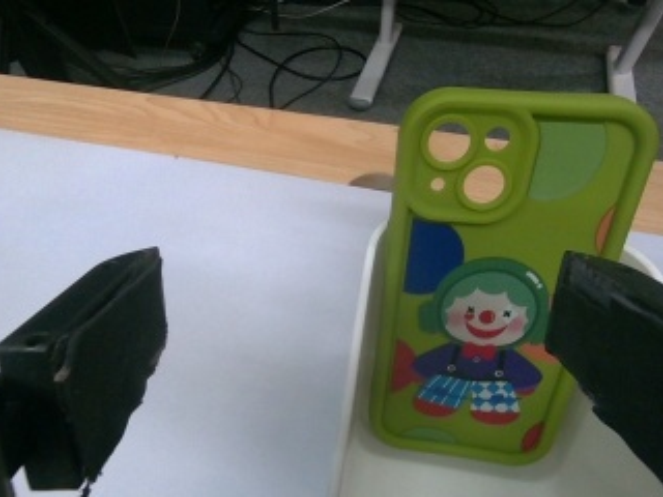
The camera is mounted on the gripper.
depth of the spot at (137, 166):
32.9 centimetres.
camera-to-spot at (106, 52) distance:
137.1 centimetres.
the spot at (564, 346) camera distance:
8.4 centimetres.
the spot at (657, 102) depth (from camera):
140.5 centimetres.
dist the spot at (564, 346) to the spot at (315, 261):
19.7 centimetres.
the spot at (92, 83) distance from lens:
141.0 centimetres.
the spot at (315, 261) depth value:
27.4 centimetres.
